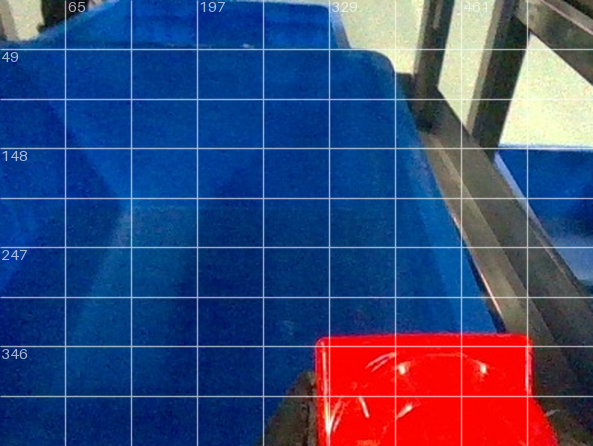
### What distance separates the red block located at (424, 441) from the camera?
About 0.071 m

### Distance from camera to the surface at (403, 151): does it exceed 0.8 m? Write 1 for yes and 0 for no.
0

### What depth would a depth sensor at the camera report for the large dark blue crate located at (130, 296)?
About 0.524 m

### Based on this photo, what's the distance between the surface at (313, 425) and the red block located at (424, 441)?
About 0.015 m

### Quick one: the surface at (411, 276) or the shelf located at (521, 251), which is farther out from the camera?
The shelf located at (521, 251)

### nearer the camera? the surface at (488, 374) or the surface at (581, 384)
The surface at (488, 374)

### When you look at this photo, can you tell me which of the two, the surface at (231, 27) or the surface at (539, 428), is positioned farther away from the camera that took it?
The surface at (231, 27)

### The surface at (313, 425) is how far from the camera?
About 0.077 m

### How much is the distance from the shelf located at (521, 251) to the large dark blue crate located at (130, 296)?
About 0.382 m

